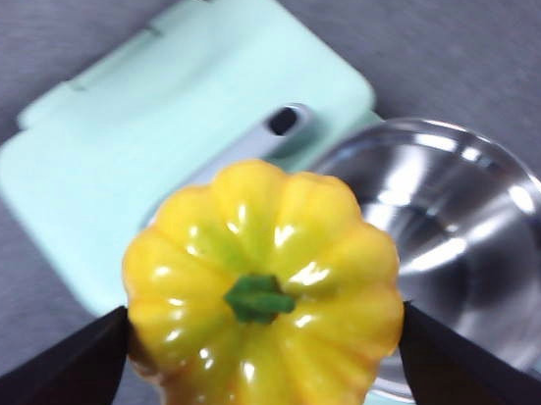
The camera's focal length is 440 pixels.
Input: Tell me the depth offset from pixel (x=186, y=365) to pixel (x=484, y=225). Use a full sentence.
Output: The distance from the camera to pixel (x=484, y=225) exceeds that to pixel (x=186, y=365) by 0.184 m.
Input: Could you work out the distance between pixel (x=256, y=162) and pixel (x=186, y=175)? Use a full sentence.
Output: Taking depth into account, pixel (x=256, y=162) and pixel (x=186, y=175) are 0.203 m apart.
Input: Tell me how far it is between pixel (x=186, y=365) and pixel (x=484, y=225). Use a full sentence.
Output: Taking depth into account, pixel (x=186, y=365) and pixel (x=484, y=225) are 0.241 m apart.
Input: How far are pixel (x=42, y=360) and pixel (x=164, y=315) from each other? Use a full sentence.
Output: The straight-line distance between pixel (x=42, y=360) and pixel (x=164, y=315) is 0.026 m.
Input: Please report the distance between the lens and pixel (x=256, y=162). Use a full sentence.
Output: Pixel (x=256, y=162) is at a depth of 0.115 m.
Input: which is deeper pixel (x=89, y=290) or pixel (x=42, y=360)
Use a full sentence.
Output: As for pixel (x=89, y=290) and pixel (x=42, y=360), the farther away is pixel (x=89, y=290).
Input: How far away from the viewer does pixel (x=186, y=175) sit? Use a full sentence.
Output: The image puts pixel (x=186, y=175) at a depth of 0.310 m.
